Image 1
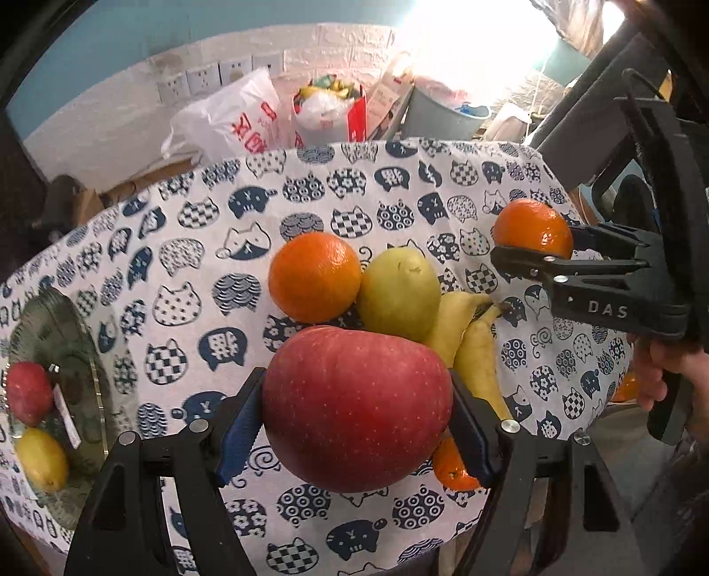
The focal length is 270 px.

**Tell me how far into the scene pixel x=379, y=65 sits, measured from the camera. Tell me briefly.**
57.9 centimeters.

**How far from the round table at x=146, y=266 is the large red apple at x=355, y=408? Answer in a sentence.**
The distance is about 22.2 centimeters.

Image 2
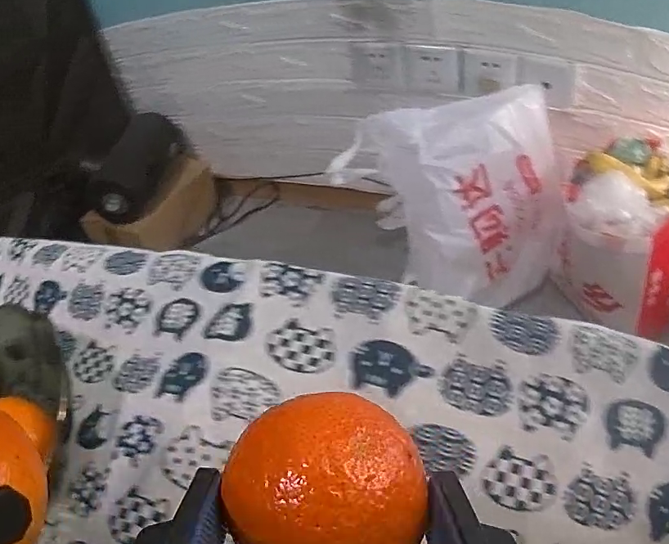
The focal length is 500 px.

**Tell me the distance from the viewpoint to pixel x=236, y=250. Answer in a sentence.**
Its depth is about 96.3 centimeters.

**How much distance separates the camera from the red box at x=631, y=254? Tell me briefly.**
52.2 centimeters from the camera.

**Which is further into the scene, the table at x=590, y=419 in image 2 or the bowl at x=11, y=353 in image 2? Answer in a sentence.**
I think the bowl.

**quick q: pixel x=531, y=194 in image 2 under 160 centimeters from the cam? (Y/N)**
Y

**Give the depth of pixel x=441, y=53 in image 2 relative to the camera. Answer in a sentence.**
The depth is 70.5 centimeters.

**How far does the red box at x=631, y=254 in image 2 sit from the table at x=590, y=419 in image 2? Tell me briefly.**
Straight line: 35.6 centimeters.

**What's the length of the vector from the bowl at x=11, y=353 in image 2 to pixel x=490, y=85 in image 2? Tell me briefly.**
Around 71.1 centimeters, point to point.

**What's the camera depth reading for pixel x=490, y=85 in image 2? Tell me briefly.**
Maybe 71.1 centimeters.

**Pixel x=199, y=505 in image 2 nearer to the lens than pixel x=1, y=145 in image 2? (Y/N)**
Y

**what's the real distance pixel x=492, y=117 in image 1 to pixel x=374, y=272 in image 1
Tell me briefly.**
Roughly 104.0 centimeters.

